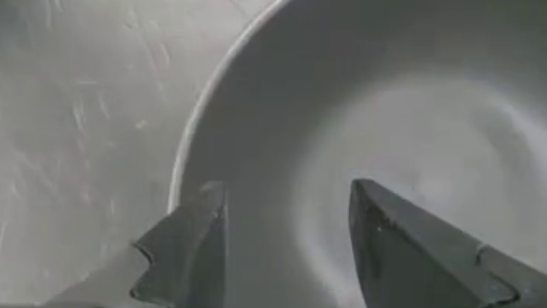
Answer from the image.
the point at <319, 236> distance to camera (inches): 6.4
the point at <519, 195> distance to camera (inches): 6.5
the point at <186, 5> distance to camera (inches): 8.1
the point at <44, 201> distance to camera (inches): 8.4
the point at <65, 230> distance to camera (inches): 8.5
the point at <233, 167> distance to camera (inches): 5.5
